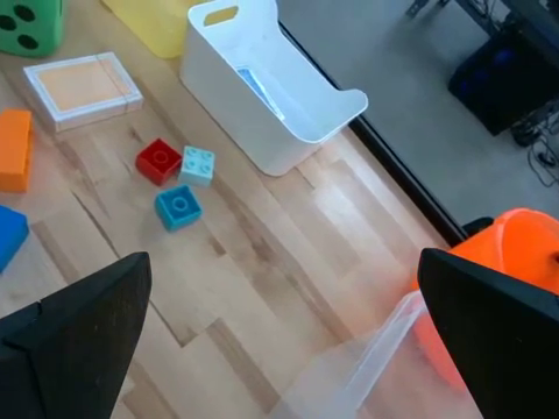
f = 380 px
<question>Identify the one closer to the camera: point column 50, row 395 or point column 124, row 224.</question>
<answer>Point column 50, row 395.</answer>
<question>Give me the difference in range between point column 433, row 37 and point column 113, row 342, the first being farther. (Unit: cm) A rough figure will do. Say it as you would aloud.</question>
<answer>Two hundred seventy-four centimetres.</answer>
<question>Tell me the distance from the camera to point column 424, row 193. (Unit: cm) A rough figure will do. Say it as you would aloud.</question>
<answer>Fifty-two centimetres.</answer>
<question>Point column 299, row 28 is how far from the camera? (Unit: cm) A rough figure will do. Say it as you would aloud.</question>
<answer>Two hundred sixteen centimetres.</answer>
